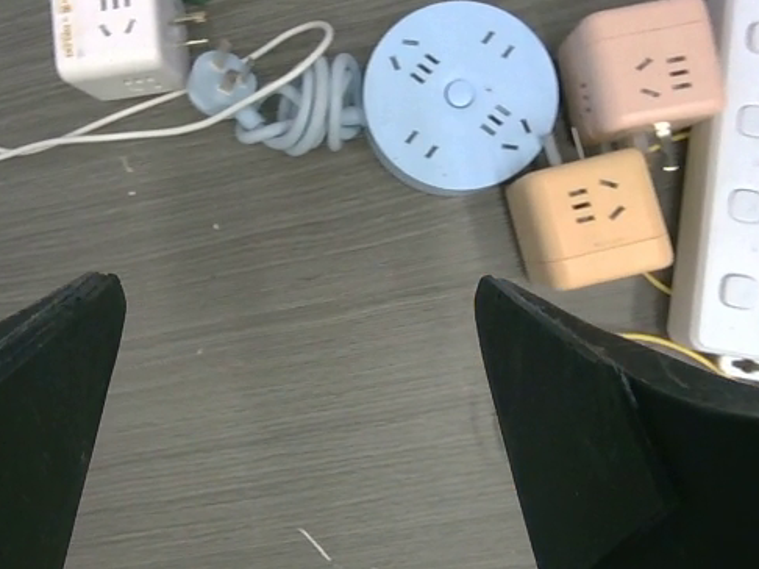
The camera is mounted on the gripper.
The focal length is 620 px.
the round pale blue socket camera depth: 31.5 centimeters
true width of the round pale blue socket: 10.0 centimeters
